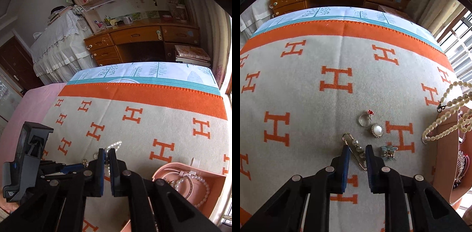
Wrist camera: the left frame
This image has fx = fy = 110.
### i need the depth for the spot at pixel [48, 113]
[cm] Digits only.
43.3

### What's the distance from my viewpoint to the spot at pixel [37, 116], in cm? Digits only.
72.2

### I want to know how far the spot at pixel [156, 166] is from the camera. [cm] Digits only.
18.3

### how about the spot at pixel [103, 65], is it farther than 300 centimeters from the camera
No

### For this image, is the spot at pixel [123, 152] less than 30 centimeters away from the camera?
Yes

